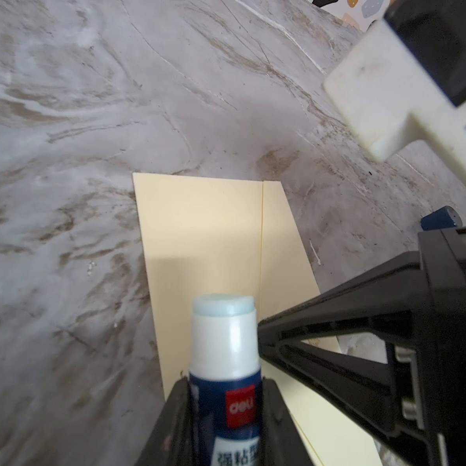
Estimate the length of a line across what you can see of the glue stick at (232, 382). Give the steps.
Physical size ~ 2.2 cm
Edges: (190, 384), (260, 381)
Apparent size = sqrt((260 - 190)**2 + (384 - 381)**2) = 70 px
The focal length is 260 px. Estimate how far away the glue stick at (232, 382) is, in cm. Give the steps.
Depth = focal length * physical size / apparent size = 260 * 2.2 / 70 = 8.2 cm
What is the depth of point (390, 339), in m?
0.09
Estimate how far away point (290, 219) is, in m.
0.19
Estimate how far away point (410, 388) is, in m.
0.10
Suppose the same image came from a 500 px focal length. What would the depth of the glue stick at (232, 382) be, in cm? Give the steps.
Depth = focal length * physical size / apparent size = 500 * 2.2 / 70 = 15.7 cm
